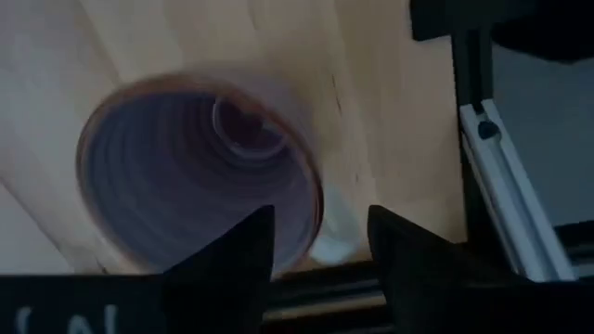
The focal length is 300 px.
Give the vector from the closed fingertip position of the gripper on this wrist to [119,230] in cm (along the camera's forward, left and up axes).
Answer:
(0.7, 8.1, -0.5)

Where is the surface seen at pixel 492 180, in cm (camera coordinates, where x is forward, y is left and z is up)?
(16.7, -10.8, -0.6)

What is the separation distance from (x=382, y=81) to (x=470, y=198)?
0.109 meters

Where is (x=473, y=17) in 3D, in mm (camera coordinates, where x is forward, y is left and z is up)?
(165, -97, 85)

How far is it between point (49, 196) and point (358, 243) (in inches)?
9.62

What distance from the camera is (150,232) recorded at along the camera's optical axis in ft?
0.409

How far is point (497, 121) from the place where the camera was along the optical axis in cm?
18.3

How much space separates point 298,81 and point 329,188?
79 millimetres

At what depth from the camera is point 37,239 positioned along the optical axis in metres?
0.250

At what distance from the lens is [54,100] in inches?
7.82

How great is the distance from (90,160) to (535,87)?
235 mm

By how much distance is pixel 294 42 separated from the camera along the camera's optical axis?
0.177m

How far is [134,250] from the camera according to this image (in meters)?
0.118

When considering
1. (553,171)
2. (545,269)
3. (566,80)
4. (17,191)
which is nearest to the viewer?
(545,269)

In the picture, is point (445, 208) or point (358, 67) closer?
point (358, 67)

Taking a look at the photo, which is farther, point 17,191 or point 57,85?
point 17,191

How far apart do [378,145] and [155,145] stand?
13.6 centimetres

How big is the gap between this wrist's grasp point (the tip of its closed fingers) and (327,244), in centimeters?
13.7

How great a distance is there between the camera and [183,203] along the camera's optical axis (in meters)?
0.143

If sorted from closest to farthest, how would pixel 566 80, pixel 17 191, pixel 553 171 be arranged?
pixel 566 80, pixel 553 171, pixel 17 191

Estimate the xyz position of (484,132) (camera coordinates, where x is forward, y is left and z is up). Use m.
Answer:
(0.182, -0.113, 0.023)

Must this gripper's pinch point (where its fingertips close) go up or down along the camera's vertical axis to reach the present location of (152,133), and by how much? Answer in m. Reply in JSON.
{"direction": "up", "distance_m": 0.036}

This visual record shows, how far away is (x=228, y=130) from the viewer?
0.637ft

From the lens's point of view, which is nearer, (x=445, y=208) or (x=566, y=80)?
(x=566, y=80)

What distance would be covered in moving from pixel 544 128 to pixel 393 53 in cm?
11.1

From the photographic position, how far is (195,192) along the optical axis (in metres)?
0.152

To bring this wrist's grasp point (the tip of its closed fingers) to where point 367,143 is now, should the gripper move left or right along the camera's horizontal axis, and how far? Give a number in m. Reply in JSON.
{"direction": "right", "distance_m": 0.036}
